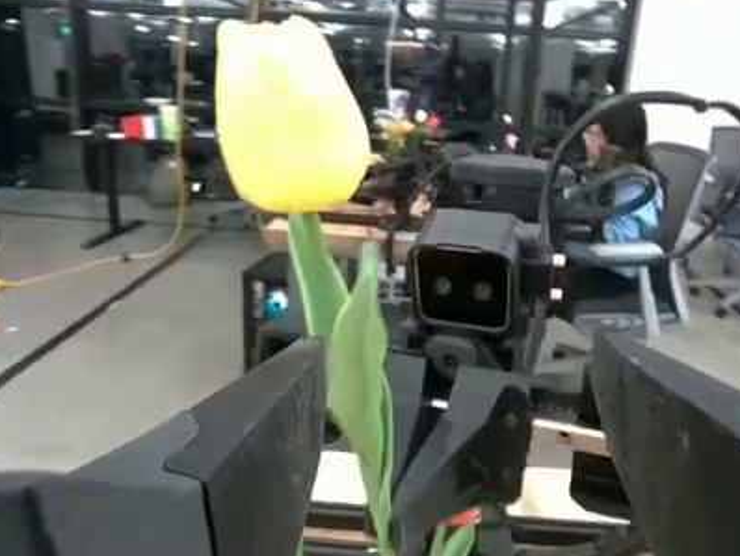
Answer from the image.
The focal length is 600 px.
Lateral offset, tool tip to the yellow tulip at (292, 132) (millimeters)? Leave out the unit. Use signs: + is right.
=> -36
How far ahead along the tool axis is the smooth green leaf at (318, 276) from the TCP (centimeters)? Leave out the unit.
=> 5.4
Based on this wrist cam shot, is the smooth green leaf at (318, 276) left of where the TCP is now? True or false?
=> True.
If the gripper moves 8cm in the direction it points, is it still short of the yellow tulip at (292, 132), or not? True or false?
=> False.
